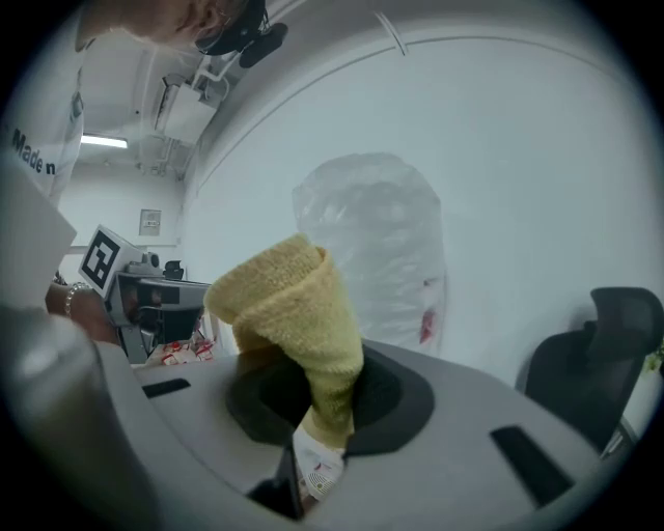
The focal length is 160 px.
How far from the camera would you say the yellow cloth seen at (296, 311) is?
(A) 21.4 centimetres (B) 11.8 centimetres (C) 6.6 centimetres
(C) 6.6 centimetres
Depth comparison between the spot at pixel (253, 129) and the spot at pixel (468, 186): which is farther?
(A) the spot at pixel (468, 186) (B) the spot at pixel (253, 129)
(B) the spot at pixel (253, 129)
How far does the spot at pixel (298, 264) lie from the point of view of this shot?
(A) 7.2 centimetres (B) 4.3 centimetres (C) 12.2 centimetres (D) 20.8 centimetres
(A) 7.2 centimetres
